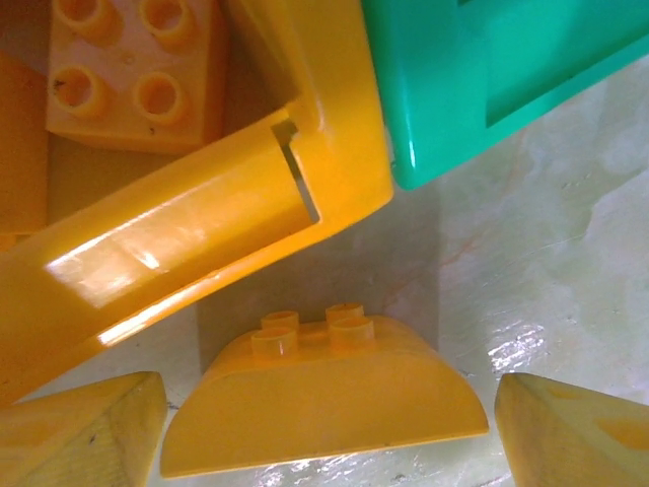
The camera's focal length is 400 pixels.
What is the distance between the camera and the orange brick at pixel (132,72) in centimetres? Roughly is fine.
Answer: Approximately 8 centimeters.
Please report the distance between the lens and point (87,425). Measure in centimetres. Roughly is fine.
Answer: Roughly 7 centimeters from the viewpoint.
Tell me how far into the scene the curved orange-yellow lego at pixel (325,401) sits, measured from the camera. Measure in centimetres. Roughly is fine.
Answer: 8 centimeters.
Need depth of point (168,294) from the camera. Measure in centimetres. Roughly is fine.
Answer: Estimated at 6 centimeters.
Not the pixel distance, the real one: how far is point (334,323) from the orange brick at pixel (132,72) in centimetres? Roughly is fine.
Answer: ~7 centimeters
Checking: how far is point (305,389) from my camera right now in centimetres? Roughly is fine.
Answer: Depth: 8 centimeters.
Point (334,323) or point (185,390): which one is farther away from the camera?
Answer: Farther: point (185,390)
